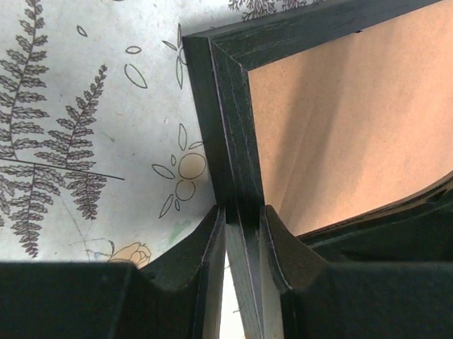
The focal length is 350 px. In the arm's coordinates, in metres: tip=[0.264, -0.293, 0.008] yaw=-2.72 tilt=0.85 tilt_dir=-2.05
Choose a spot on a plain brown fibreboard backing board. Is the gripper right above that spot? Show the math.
Plain brown fibreboard backing board: pixel (377, 105)
Going straight down, the gripper lands at: (242, 206)
Offset right in the picture ≈ 0.105 m
Offset up in the picture ≈ 0.029 m
Picture right, in the arm's axes = (cos(yaw), sin(yaw)) = (cos(-2.72), sin(-2.72)) = (-0.912, -0.409)
Picture up, in the arm's axes = (-sin(yaw), cos(yaw)) = (0.409, -0.912)
Move = offset right × picture right + offset up × picture up = 0.105 × (-0.912, -0.409) + 0.029 × (0.409, -0.912) = (-0.084, -0.069) m
Target = tip + move = (0.264, -0.293) + (-0.084, -0.069) = (0.180, -0.362) m
Length of the move = √((-0.084)² + (-0.069)²) = 0.109 m
Lined up (within 0.02 m)? 0.109 ≥ 0.02, so no
